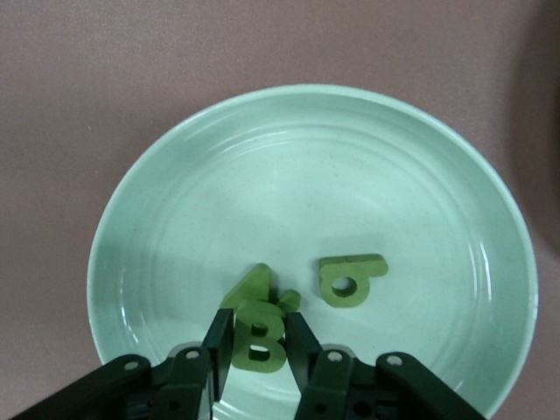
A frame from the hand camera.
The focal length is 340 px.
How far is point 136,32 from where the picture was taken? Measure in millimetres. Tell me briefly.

The depth of point 136,32 is 151 millimetres.

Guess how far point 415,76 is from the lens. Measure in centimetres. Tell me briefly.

In camera coordinates, point 415,76 has a depth of 15.0 centimetres.

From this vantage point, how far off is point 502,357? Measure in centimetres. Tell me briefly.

Point 502,357 appears at a camera distance of 15.4 centimetres.

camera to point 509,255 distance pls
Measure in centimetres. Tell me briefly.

Point 509,255 sits 14.5 centimetres from the camera.

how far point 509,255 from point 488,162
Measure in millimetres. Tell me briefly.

The 3D distance between point 509,255 and point 488,162 comes to 44 millimetres.

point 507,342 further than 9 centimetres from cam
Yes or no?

Yes

